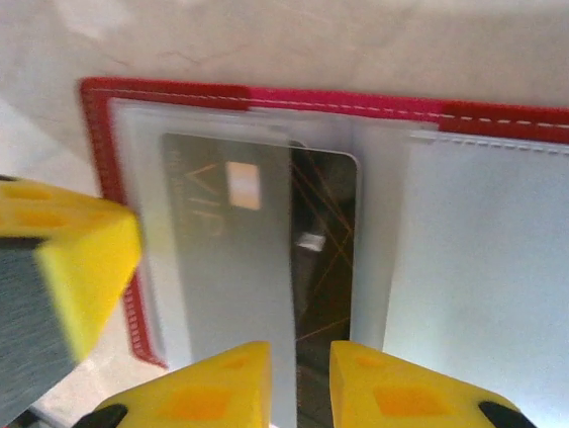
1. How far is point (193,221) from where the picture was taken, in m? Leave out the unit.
0.114
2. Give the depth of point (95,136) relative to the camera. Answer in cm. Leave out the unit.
12.5
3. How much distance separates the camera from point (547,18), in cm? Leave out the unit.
6.2
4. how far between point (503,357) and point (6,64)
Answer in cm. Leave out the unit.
17.1
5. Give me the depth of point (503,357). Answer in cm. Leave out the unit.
9.1
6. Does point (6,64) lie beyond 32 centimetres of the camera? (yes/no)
no
